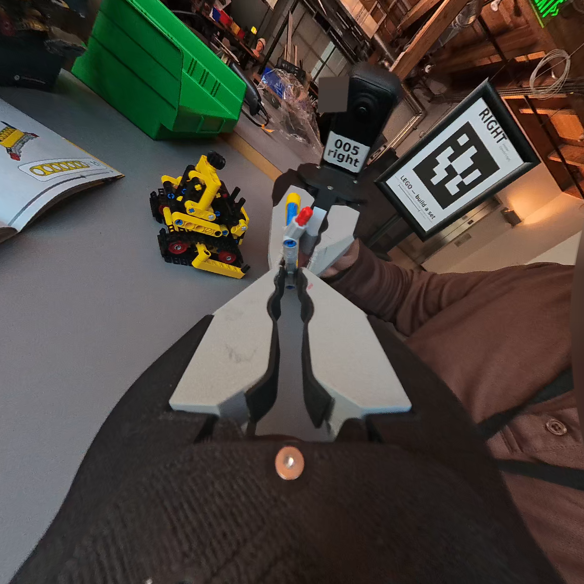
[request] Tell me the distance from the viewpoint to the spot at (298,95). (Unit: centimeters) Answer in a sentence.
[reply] From where the picture was taken, the spot at (298,95) is about 71.3 cm away.
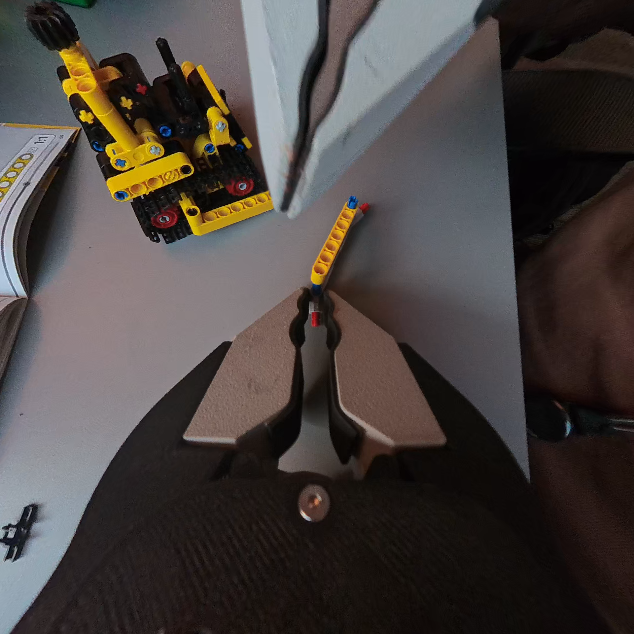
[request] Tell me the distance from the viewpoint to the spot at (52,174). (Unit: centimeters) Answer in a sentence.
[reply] From where the picture was taken, the spot at (52,174) is about 15.9 cm away.
